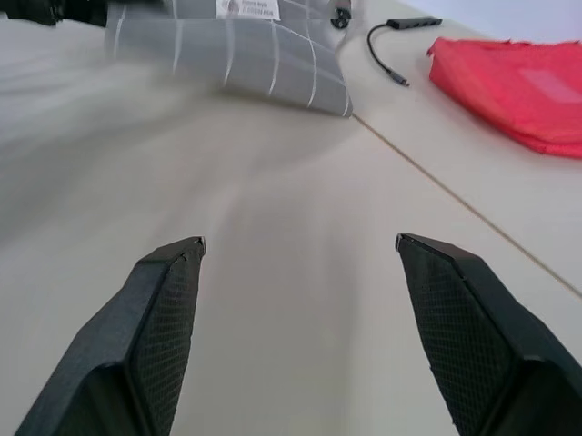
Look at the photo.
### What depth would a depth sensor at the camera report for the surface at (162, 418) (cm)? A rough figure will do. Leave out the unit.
7

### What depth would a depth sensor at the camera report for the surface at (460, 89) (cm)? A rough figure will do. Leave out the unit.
36

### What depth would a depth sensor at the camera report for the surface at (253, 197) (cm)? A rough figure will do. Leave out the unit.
24

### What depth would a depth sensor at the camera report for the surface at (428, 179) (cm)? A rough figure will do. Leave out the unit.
28

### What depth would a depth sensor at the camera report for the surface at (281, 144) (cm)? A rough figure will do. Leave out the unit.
28

